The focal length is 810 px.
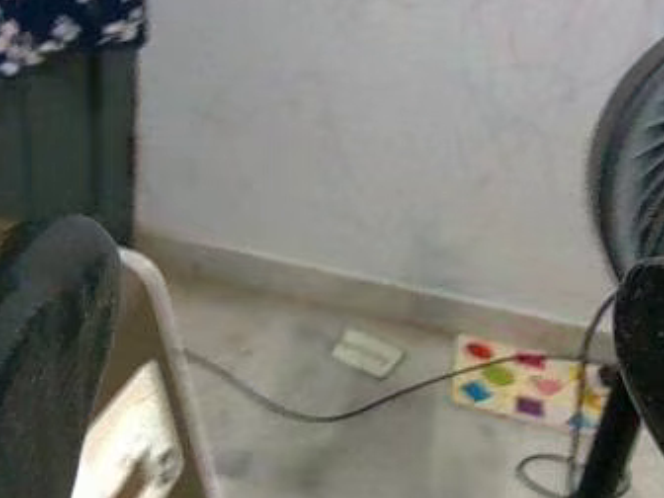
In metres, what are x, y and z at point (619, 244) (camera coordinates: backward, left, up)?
(-0.535, -0.191, 0.003)

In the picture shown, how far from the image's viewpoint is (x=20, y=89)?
1.006m

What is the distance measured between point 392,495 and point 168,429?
830 mm

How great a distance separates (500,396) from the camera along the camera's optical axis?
1.286m

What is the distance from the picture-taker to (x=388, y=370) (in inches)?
51.32

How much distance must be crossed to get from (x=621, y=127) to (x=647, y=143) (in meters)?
0.019

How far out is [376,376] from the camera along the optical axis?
128.5 centimetres

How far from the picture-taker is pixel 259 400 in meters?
1.203

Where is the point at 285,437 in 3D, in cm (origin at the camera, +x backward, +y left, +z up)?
(-114.2, 6.7, -26.6)

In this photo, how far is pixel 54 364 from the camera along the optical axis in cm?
7.8

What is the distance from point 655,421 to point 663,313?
0.043ft

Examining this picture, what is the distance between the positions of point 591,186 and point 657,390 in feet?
1.572

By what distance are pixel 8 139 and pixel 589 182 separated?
74.6cm

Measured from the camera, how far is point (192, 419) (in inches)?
12.64

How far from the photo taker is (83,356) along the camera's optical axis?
0.289ft

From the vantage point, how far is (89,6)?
1.007 metres

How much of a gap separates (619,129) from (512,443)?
76.9 centimetres

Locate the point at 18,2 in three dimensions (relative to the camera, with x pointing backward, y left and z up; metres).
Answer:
(-0.856, 0.341, 0.268)
